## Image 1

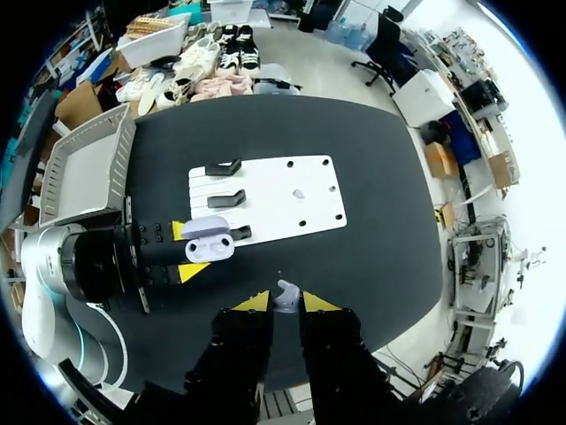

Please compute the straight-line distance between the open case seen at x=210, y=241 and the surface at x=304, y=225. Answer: Around 21.2 cm
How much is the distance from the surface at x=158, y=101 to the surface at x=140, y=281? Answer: Around 75.1 cm
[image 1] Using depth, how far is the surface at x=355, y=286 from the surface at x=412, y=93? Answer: Around 218.8 cm
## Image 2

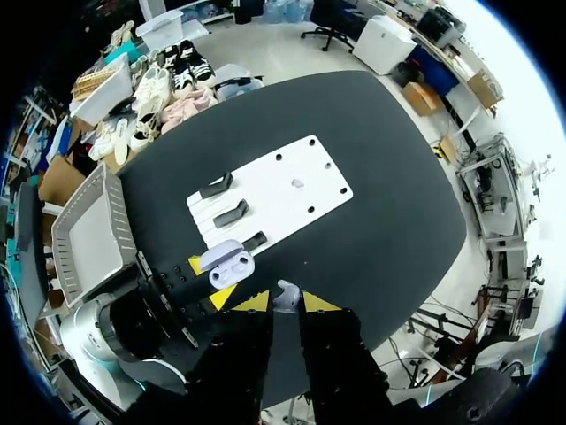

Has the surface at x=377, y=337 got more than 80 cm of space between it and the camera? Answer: No
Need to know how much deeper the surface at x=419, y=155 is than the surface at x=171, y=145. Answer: Around 7.5 cm
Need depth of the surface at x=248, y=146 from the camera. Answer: Around 36.1 cm
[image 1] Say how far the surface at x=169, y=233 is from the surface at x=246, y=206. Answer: Around 18.5 cm
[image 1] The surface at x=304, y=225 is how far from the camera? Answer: Around 35.0 cm
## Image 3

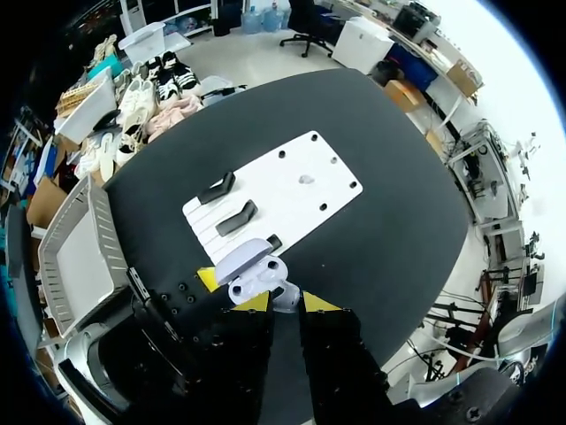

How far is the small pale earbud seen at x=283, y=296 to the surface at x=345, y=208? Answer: Around 25.9 cm
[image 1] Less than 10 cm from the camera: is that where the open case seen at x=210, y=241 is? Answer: No
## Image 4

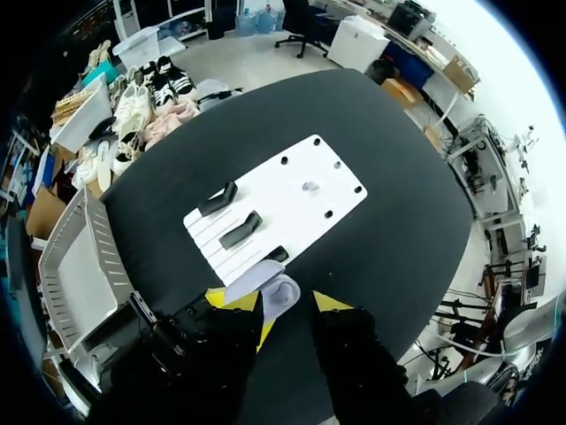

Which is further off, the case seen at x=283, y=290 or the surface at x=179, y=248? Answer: The surface at x=179, y=248
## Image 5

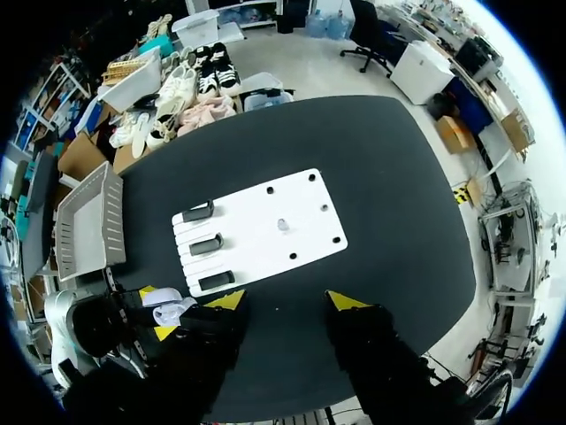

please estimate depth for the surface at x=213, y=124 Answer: Around 36.6 cm
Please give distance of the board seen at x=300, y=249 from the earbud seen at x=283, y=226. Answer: Around 5.3 cm
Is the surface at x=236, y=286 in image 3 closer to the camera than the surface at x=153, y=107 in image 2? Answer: Yes
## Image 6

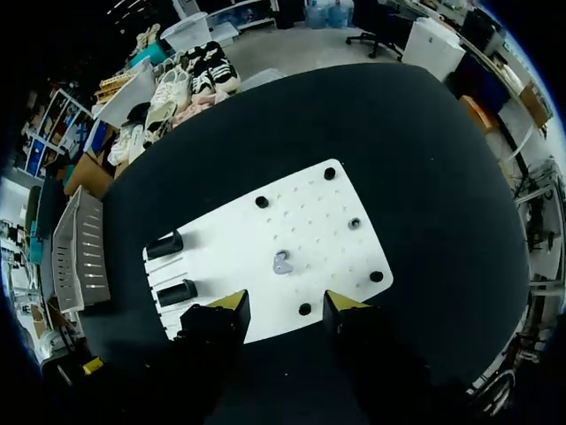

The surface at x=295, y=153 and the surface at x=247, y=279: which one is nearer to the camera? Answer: The surface at x=247, y=279
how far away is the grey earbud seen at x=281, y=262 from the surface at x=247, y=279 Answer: Around 5.5 cm
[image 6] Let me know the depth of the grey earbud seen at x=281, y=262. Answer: Around 16.1 cm
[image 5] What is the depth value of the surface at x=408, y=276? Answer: Around 32.0 cm
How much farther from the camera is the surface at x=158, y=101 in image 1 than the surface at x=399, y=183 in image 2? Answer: 10.7 cm
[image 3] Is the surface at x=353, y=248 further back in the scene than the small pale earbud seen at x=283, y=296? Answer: Yes
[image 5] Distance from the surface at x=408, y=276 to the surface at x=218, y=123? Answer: Around 53.7 cm
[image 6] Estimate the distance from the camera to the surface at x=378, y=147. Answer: Around 21.1 cm
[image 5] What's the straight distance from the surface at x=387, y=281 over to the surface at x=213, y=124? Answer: Around 50.5 cm
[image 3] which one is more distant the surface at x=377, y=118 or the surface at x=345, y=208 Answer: The surface at x=377, y=118
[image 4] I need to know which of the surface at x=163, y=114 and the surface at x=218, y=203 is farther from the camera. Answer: The surface at x=163, y=114
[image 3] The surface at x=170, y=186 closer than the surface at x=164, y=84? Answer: Yes
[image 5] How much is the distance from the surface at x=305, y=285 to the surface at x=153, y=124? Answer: Around 78.4 cm
